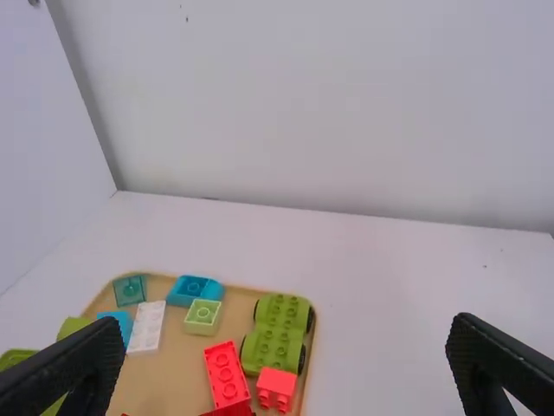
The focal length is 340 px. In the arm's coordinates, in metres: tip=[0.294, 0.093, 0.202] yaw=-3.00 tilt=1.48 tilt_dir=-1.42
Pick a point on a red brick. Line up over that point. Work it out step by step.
Red brick: at (226, 373)
Going straight down, the gripper lands: below the image
Error right in the image ≈ -0.067 m
Error up in the image ≈ 0.129 m
Image right, in the arm's axes = (cos(yaw), sin(yaw)) = (cos(-3.00), sin(-3.00)) = (-0.990, -0.141)
Image up, in the arm's axes = (-sin(yaw), cos(yaw)) = (0.141, -0.990)
Move = error right × image right + error up × image up = -0.067 × (-0.990, -0.141) + 0.129 × (0.141, -0.990) = (0.085, -0.118) m
New position = tip + move = (0.294, 0.093) + (0.085, -0.118) = (0.379, -0.025) m
Distance to move = √(0.085² + (-0.118)²) = 0.145 m
Already lined up (within 0.02 m)? 0.145 ≥ 0.02, so no
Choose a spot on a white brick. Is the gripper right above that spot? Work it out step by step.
White brick: at (146, 328)
Going straight down, the gripper lands: below the image
Error right in the image ≈ -0.162 m
Error up in the image ≈ 0.183 m
Image right, in the arm's axes = (cos(yaw), sin(yaw)) = (cos(-3.00), sin(-3.00)) = (-0.990, -0.141)
Image up, in the arm's axes = (-sin(yaw), cos(yaw)) = (0.141, -0.990)
Move = error right × image right + error up × image up = -0.162 × (-0.990, -0.141) + 0.183 × (0.141, -0.990) = (0.186, -0.158) m
New position = tip + move = (0.294, 0.093) + (0.186, -0.158) = (0.480, -0.065) m
Distance to move = √(0.186² + (-0.158)²) = 0.244 m
Lined up (within 0.02 m)? 0.244 ≥ 0.02, so no
